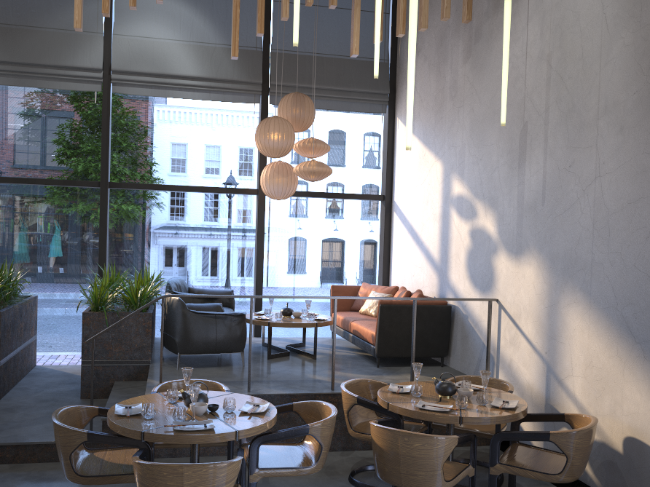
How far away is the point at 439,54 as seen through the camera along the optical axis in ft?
25.6

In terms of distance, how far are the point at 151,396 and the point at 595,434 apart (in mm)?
3229

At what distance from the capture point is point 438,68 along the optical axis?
25.6 feet

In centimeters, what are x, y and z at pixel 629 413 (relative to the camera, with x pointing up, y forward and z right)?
(-116, 441, 206)

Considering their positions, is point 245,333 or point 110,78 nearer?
point 245,333

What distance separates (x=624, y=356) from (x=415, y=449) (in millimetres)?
1684

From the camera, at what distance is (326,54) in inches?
355

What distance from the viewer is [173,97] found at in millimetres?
8562

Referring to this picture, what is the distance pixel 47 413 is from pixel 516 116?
518cm

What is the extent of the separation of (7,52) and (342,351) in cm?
561

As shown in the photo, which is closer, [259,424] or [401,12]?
[259,424]

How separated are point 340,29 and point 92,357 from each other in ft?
19.2

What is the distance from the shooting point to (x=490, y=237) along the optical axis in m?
6.39

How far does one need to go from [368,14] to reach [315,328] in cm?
464

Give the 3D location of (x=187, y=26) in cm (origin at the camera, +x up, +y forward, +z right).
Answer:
(288, 858, -182)

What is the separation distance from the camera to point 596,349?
4.77m

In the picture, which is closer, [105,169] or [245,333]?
[245,333]

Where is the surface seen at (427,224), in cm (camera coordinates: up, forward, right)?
(23, 796, 125)

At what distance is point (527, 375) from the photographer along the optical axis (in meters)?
5.66

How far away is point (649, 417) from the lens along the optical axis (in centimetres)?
423

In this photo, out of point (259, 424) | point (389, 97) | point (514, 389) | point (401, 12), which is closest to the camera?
point (259, 424)

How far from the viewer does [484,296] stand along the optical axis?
21.2 feet

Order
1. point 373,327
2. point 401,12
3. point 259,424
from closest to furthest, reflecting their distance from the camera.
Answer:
point 259,424, point 401,12, point 373,327
